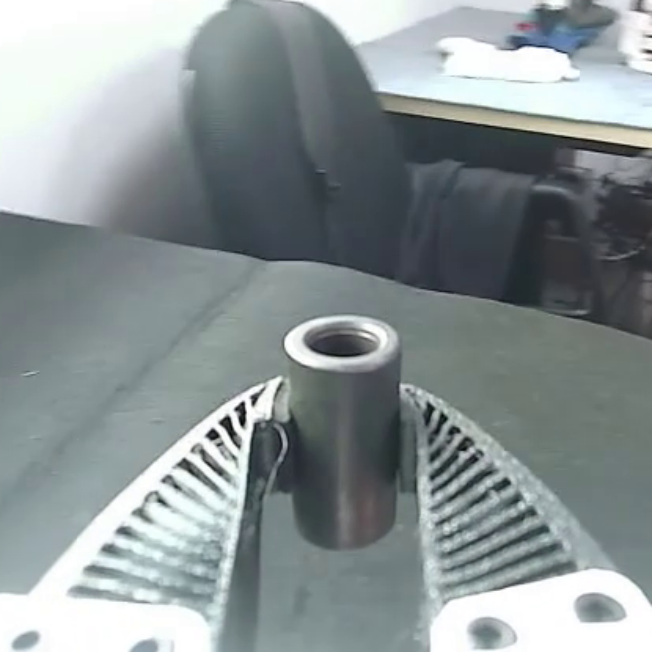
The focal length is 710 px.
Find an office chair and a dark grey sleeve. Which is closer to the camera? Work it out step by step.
Office chair: at (288, 134), depth ≈ 55.4 cm
Dark grey sleeve: at (343, 424), depth ≈ 11.4 cm
Depths: 11.4 < 55.4
Answer: dark grey sleeve
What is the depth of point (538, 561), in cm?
8.6
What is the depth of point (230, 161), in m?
0.50
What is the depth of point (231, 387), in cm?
34.8
